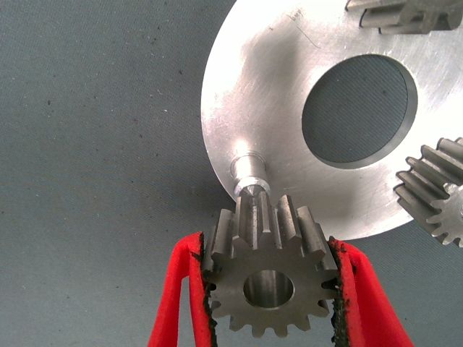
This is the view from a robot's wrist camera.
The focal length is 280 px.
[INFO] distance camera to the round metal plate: 0.114 m
